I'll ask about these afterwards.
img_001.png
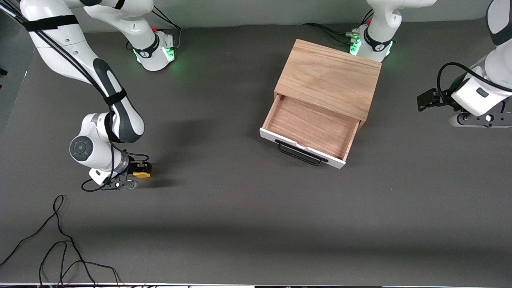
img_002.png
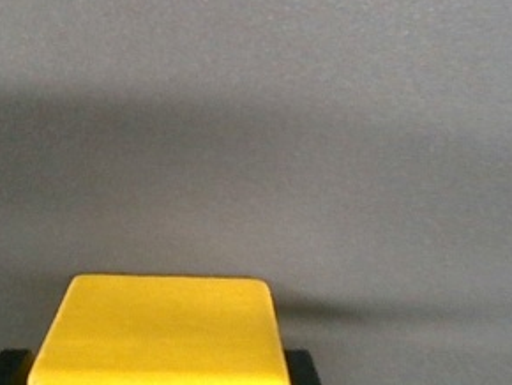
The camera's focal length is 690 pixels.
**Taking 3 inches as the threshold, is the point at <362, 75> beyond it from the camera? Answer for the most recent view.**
yes

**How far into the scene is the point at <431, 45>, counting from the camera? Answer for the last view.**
6.6 inches

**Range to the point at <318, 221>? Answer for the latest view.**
6.9 inches

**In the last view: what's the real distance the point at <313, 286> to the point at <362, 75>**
2.2 inches

